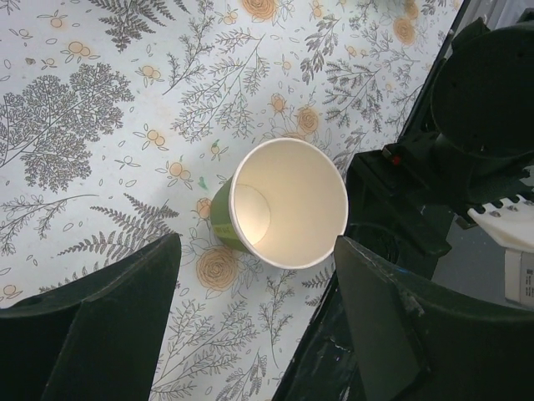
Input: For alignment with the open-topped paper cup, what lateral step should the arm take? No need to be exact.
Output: right by 0.02 m
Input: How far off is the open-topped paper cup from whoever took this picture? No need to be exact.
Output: 0.31 m
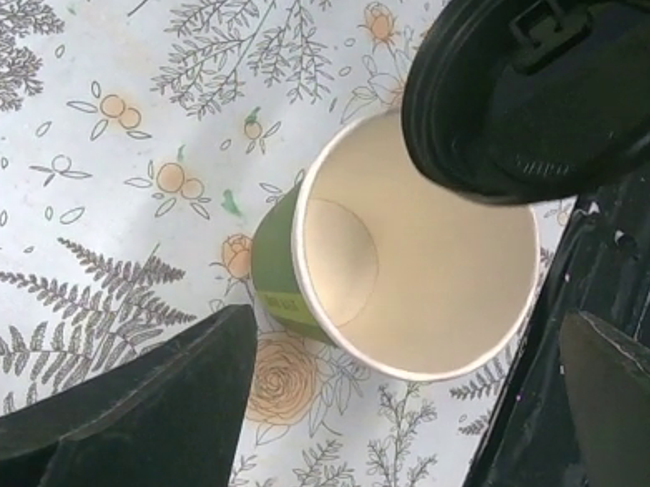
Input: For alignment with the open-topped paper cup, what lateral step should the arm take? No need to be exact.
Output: left by 0.02 m
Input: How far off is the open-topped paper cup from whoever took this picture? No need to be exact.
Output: 0.32 m
